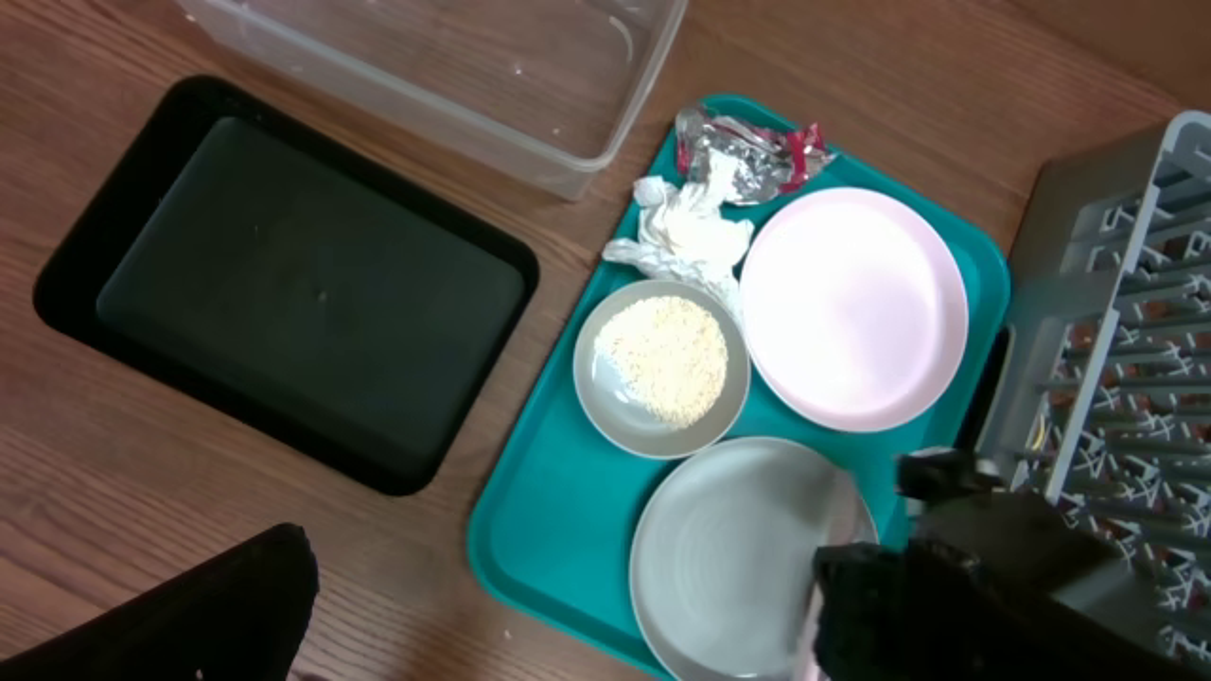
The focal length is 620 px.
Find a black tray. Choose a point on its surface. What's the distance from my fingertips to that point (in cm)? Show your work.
Where the fingertips would meet: at (601, 559), depth: about 9.5 cm
Black tray: at (262, 271), depth: about 42.6 cm
Ahead = object depth - fingertip depth = 42.6 - 9.5 = 33.1 cm
Right of the fingertips: about -23.9 cm
Down from the fingertips: about -8.3 cm
Distance = sqrt(ahead^2 + right^2 + down^2) = sqrt(33.1^2 + (-23.9)^2 + (-8.3)^2) = 41.7 cm
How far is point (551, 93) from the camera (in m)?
0.47
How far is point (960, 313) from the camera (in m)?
0.48
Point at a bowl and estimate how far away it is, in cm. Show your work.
Position in the image: (632, 428)
Edge pixels: (597, 306), (723, 432)
Size in the image = sqrt((723 - 597)^2 + (432 - 306)^2) = 178 px
True size: about 12.3 cm
Distance from the camera = focal length * true size / size in the image = 620 * 12.3 / 178 = 42.8 cm
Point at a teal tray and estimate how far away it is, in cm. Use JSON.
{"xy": [570, 488], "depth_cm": 44.0}
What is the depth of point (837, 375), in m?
0.47
